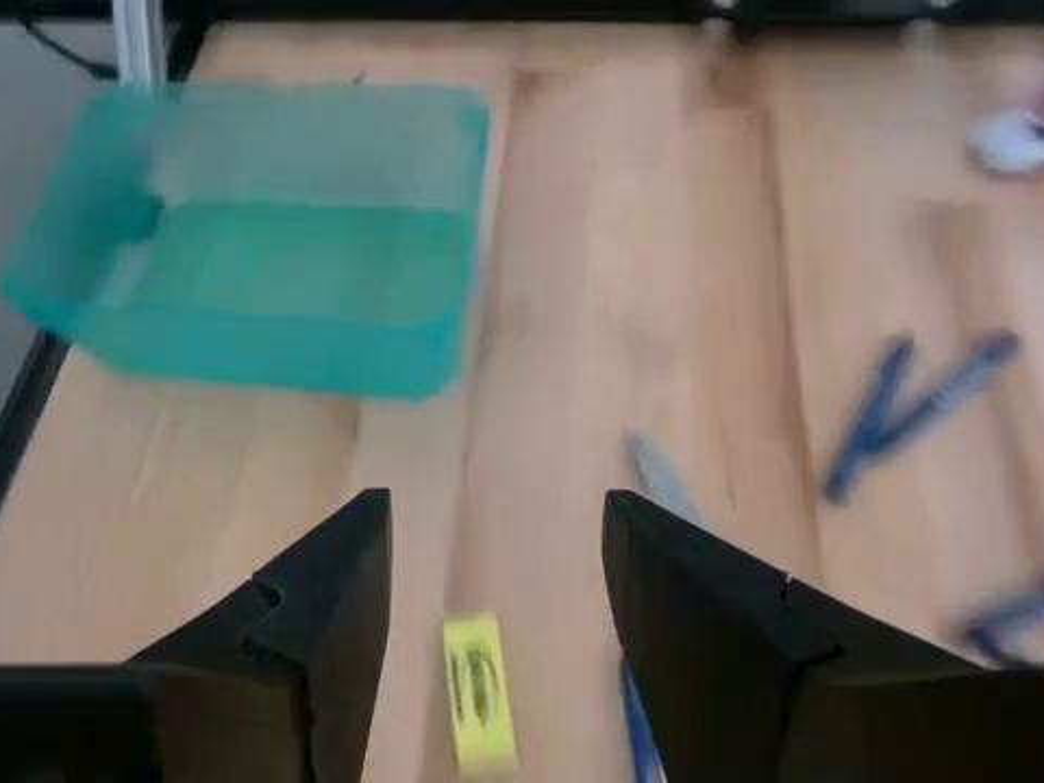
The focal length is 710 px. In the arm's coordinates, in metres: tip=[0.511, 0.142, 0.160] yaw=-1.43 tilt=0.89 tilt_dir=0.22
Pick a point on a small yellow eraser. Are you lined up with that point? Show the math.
Small yellow eraser: at (477, 690)
Spot straight below the gripper: (514, 680)
Gap right in the image ≈ -0.013 m
Gap up in the image ≈ -0.003 m
Image right, in the arm's axes = (cos(yaw), sin(yaw)) = (cos(-1.43), sin(-1.43)) = (0.140, -0.990)
Image up, in the arm's axes = (-sin(yaw), cos(yaw)) = (0.990, 0.140)
Move = gap right · image right + gap up · image up = -0.013 · (0.140, -0.990) + (-0.003) · (0.990, 0.140) = (-0.005, 0.012) m
Goal = tip + move = (0.511, 0.142) + (-0.005, 0.012) = (0.506, 0.154) m
Length of the move = √((-0.005)² + 0.012²) = 0.013 m
Lined up (within 0.02 m)? 0.013 < 0.02, so yes
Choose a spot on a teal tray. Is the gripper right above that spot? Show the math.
Teal tray: at (272, 242)
Spot straight below the gripper: (514, 680)
Gap right in the image ≈ -0.109 m
Gap up in the image ≈ 0.207 m
Image right, in the arm's axes = (cos(yaw), sin(yaw)) = (cos(-1.43), sin(-1.43)) = (0.140, -0.990)
Image up, in the arm's axes = (-sin(yaw), cos(yaw)) = (0.990, 0.140)
Move = gap right · image right + gap up · image up = -0.109 · (0.140, -0.990) + 0.207 · (0.990, 0.140) = (0.190, 0.137) m
Goal = tip + move = (0.511, 0.142) + (0.190, 0.137) = (0.701, 0.279) m
Length of the move = √(0.190² + 0.137²) = 0.234 m
Lined up (within 0.02 m)? 0.234 ≥ 0.02, so no
